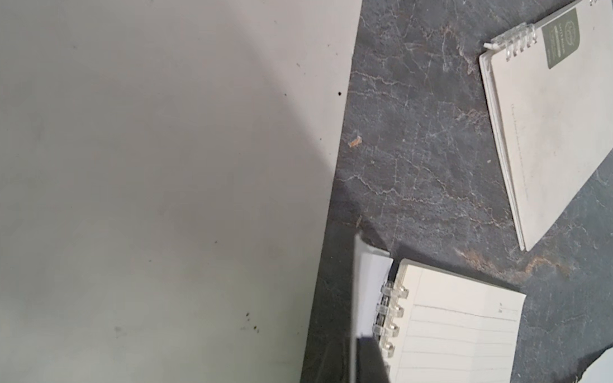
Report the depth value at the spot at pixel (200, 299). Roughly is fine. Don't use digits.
Sixteen centimetres.

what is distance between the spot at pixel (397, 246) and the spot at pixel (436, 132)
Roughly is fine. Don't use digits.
Seven centimetres.

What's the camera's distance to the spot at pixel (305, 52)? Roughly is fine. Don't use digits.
Seventeen centimetres.

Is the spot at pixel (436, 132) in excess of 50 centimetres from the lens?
Nope.

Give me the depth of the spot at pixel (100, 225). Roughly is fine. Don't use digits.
Fourteen centimetres.

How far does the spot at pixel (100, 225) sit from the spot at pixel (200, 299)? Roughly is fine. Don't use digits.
Four centimetres.

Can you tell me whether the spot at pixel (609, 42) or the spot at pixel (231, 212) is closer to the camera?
The spot at pixel (231, 212).

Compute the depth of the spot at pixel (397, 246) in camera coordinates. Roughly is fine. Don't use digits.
Twenty-two centimetres.

